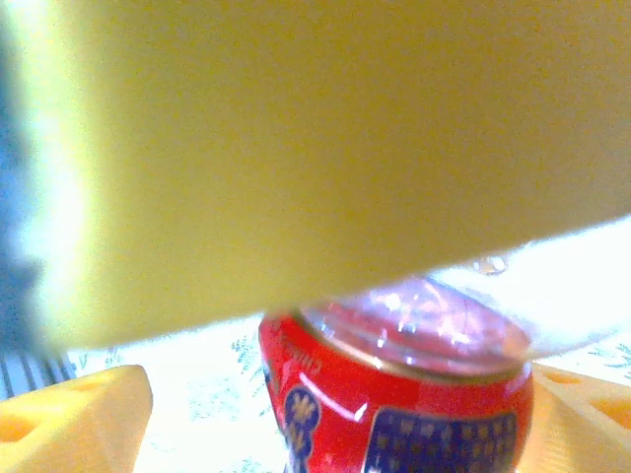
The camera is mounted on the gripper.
Operator: How far do I need to slide sideways to line up with the red-labelled bottle at (414, 393), in m? Use a full sentence.
Robot: Lining my fingers up with the red-labelled bottle at (414, 393) takes a sideways move of 0.016 metres right.
